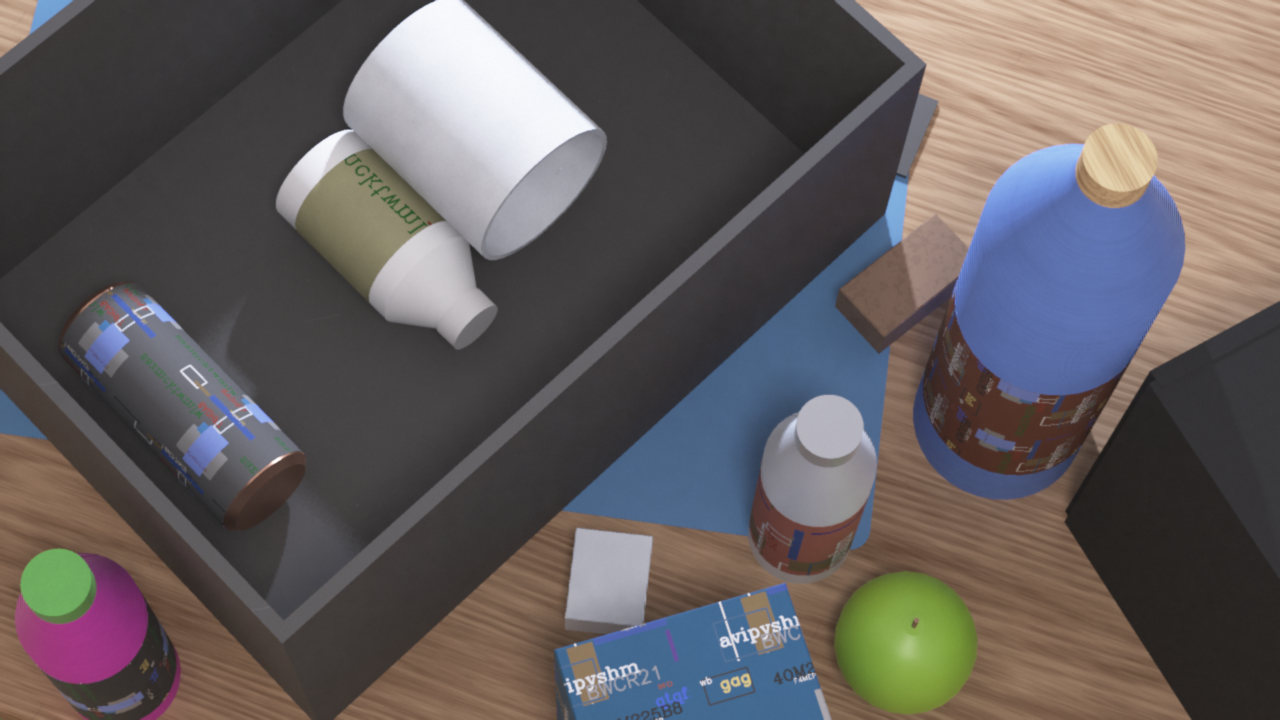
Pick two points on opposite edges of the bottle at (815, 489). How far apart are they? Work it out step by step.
Real size ≈ 5.1 cm
Edges: (760, 471), (864, 506)
Size in the image = √((864 - 760)² + (506 - 471)²) = 110 px
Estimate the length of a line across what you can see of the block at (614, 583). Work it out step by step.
Real size ≈ 3.8 cm
Edges: (570, 578), (647, 587)
Size in the image = √((647 - 570)² + (587 - 578)²) = 78 px
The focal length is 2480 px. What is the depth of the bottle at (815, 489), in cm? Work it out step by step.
Depth = focal length × real size / size in the image = 2480 × 5.1 / 110 = 115.0 cm
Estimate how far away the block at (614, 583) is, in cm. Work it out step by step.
Depth = focal length × real size / size in the image = 2480 × 3.8 / 78 = 120.8 cm
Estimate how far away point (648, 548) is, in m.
1.227
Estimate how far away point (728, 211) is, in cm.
131.4
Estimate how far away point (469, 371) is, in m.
1.279
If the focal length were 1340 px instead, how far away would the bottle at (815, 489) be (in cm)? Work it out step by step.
Depth = focal length × real size / size in the image = 1340 × 5.1 / 110 = 62.1 cm
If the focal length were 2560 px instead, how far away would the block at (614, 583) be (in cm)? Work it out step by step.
Depth = focal length × real size / size in the image = 2560 × 3.8 / 78 = 124.7 cm
